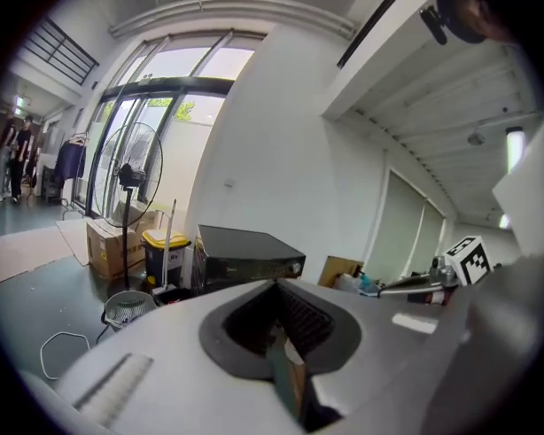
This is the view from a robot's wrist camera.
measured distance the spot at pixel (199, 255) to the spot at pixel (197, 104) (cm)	209.3
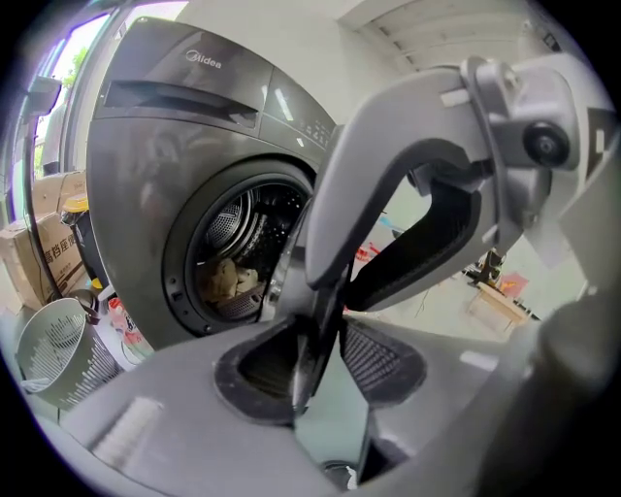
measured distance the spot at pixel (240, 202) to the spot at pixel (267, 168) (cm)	53.5
